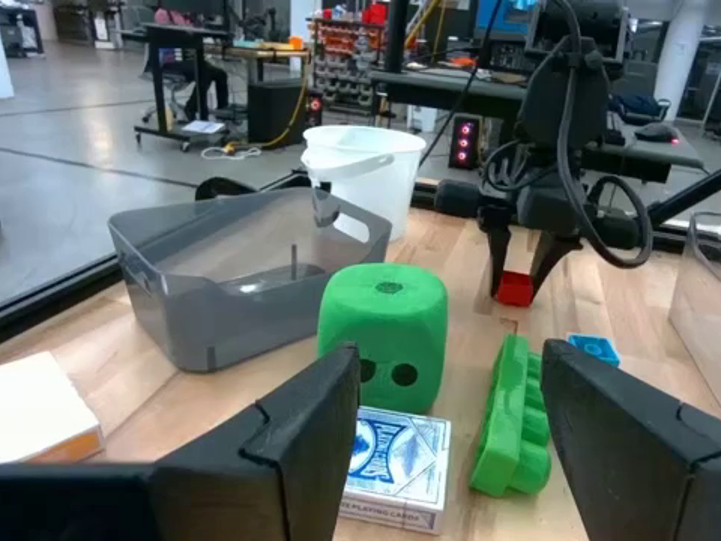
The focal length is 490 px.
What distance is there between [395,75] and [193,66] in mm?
3522

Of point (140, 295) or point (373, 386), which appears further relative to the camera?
point (140, 295)

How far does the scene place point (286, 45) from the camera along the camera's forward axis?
439.4 cm

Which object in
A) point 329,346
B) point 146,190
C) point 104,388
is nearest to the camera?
point 329,346

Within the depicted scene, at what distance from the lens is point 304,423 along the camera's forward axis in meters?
0.069

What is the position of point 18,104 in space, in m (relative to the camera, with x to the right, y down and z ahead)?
(-3.330, -1.627, 5.127)

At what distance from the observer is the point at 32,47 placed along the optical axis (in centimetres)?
562.9

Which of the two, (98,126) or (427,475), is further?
(98,126)

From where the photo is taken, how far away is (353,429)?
0.095m

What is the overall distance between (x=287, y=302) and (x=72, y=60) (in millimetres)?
6783

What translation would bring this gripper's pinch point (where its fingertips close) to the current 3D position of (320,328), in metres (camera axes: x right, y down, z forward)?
(-0.045, 0.015, 0.195)

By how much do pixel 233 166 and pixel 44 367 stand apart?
147.20 inches

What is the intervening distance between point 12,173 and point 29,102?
2.249 m

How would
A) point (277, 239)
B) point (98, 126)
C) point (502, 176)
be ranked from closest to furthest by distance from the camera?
point (502, 176) → point (277, 239) → point (98, 126)

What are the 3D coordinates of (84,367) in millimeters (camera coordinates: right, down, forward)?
(-189, 67, 354)

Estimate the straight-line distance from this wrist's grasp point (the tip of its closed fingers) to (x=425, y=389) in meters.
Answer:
0.208

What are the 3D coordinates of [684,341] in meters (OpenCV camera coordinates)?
(0.295, 0.065, 0.412)

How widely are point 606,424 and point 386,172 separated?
478 millimetres

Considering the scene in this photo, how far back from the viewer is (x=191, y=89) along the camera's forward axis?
4.589 meters

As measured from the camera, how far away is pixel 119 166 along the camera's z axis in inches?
146.38

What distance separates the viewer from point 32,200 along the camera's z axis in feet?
9.849

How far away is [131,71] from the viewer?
5.771m

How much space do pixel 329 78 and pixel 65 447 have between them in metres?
4.761

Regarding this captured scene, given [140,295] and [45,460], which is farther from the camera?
[140,295]

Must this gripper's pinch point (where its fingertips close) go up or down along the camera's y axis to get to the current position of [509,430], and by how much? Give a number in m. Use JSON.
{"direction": "down", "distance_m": 0.069}

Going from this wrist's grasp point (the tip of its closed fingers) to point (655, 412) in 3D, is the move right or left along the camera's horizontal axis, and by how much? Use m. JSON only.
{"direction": "right", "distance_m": 0.022}

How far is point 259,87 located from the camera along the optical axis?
4.140 meters
